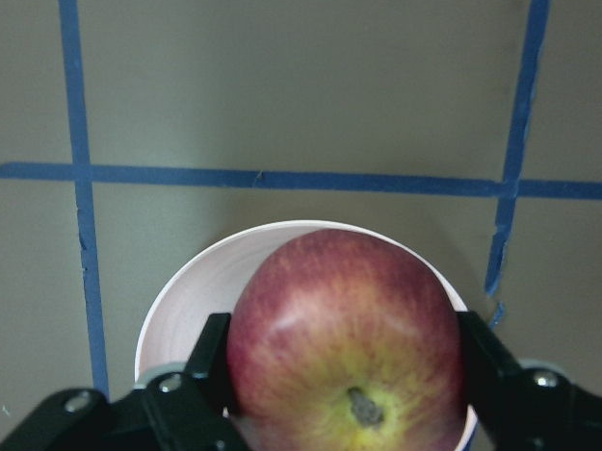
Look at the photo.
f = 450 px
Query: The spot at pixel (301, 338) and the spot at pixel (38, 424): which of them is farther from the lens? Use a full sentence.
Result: Looking at the spot at pixel (301, 338) and the spot at pixel (38, 424), the one further back is the spot at pixel (301, 338).
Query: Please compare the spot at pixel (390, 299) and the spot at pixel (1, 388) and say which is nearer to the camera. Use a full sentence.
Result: Comparing how far the spot at pixel (390, 299) and the spot at pixel (1, 388) are from the camera, the nearer is the spot at pixel (390, 299).
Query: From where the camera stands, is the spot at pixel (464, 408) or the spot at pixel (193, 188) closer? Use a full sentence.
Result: Out of the spot at pixel (464, 408) and the spot at pixel (193, 188), closest to the camera is the spot at pixel (464, 408).
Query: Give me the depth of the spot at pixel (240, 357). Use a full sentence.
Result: By my estimate, the spot at pixel (240, 357) is 12.1cm from the camera.
